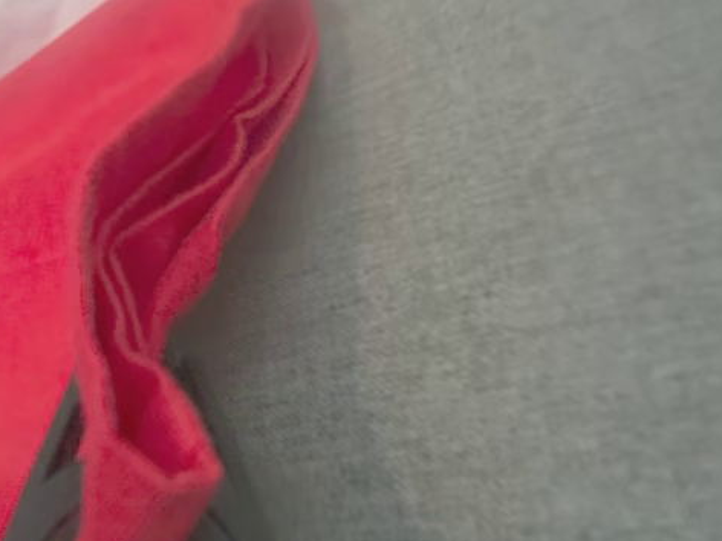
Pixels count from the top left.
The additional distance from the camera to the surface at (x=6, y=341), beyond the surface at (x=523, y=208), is 3 cm.
